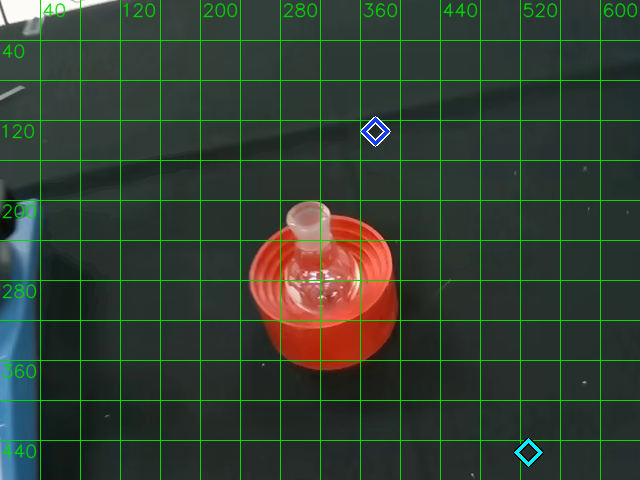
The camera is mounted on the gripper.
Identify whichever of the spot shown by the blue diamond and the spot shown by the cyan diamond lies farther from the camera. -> spot shown by the blue diamond
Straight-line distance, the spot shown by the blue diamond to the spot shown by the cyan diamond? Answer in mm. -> 311
